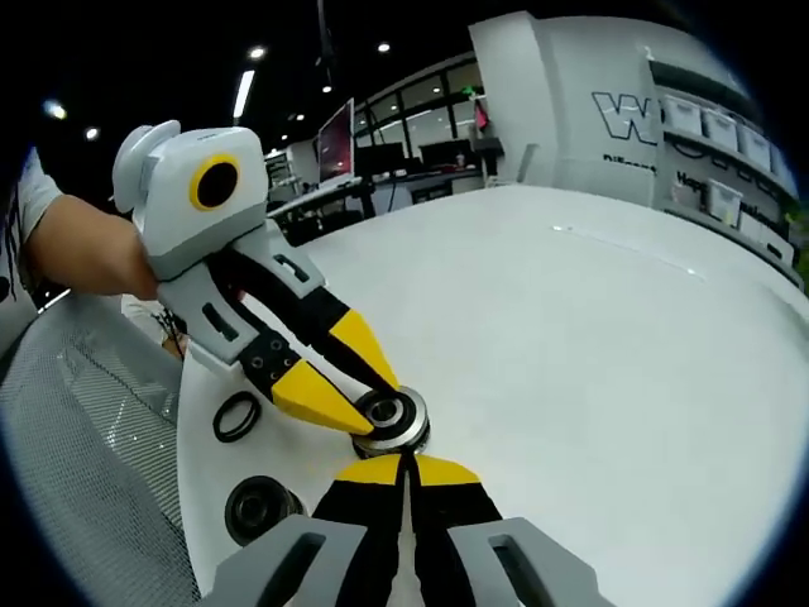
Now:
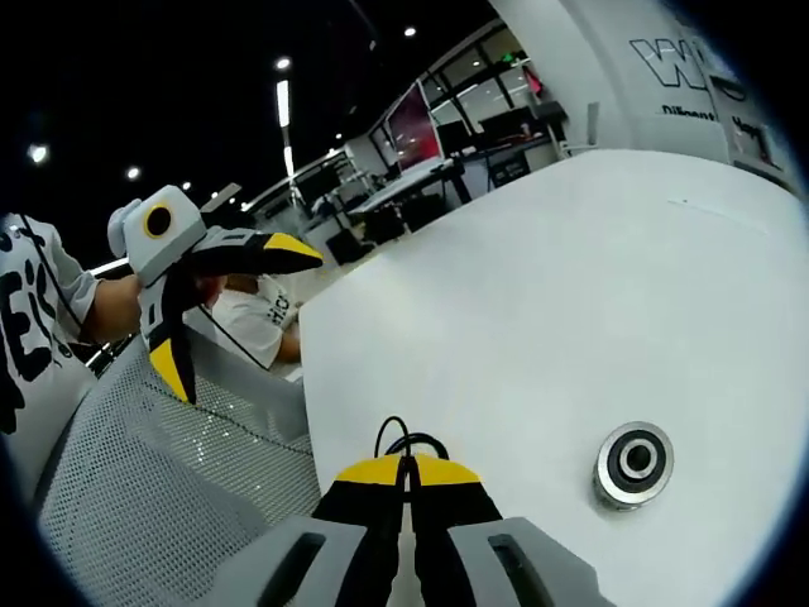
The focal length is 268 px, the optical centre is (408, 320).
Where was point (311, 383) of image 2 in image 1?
[191, 355]
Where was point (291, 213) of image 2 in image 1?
hidden
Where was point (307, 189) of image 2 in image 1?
hidden
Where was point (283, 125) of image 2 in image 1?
[236, 116]
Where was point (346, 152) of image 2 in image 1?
[287, 155]
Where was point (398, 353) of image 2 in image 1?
hidden
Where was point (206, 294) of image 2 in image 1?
moved
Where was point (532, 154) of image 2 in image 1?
[459, 184]
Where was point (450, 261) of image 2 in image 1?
[324, 266]
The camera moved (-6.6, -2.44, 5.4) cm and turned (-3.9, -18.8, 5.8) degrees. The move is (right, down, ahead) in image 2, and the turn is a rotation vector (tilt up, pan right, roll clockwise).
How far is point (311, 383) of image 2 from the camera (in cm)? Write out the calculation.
Same point in image 1: (191, 355)
Lens distortion: too large to triangulate
Depth ≈ 28.0 cm
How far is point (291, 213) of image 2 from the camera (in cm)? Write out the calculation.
Same point in image 1: hidden, so can't triangulate
Depth ≈ 417.5 cm
